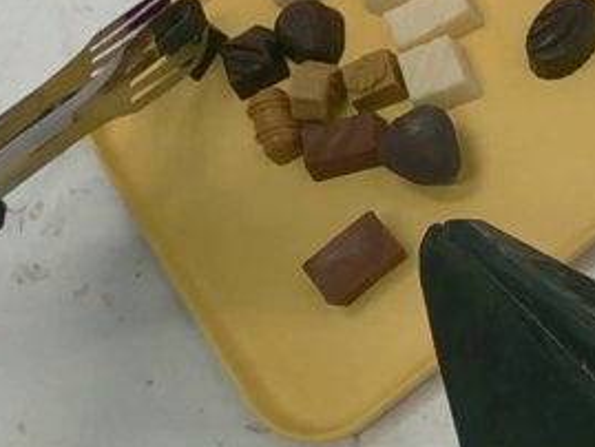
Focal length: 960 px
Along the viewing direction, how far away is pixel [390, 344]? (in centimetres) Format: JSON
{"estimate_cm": 38.6}
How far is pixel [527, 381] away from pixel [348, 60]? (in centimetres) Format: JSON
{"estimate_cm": 32.4}
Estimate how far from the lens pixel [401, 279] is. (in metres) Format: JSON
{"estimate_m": 0.391}
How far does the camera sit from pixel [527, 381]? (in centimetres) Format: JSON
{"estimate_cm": 11.8}
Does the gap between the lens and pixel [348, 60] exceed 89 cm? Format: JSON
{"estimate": false}
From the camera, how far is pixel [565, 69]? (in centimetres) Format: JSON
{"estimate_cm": 38.4}
